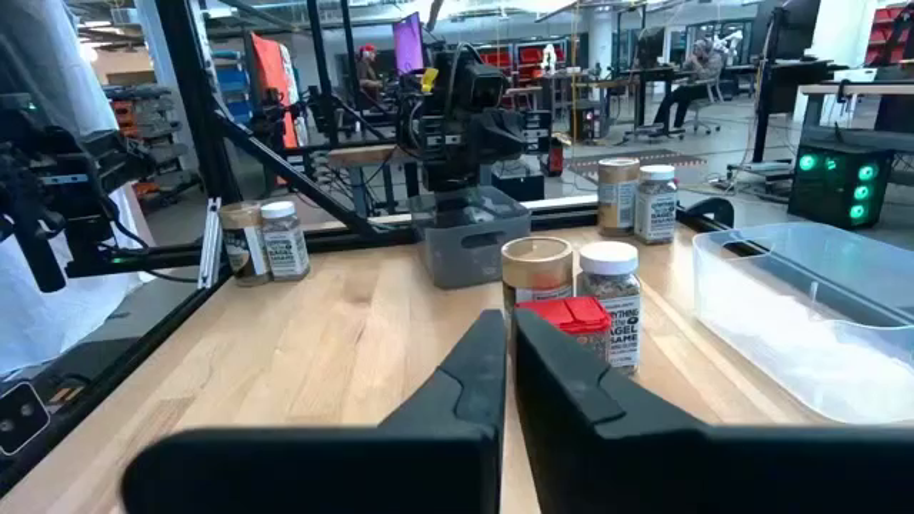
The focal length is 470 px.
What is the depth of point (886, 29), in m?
3.093
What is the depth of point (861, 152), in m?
2.702
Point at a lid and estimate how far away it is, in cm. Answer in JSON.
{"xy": [607, 256], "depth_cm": 36.6}
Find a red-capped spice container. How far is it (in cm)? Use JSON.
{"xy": [576, 314], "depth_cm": 33.2}
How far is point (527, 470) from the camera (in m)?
0.310
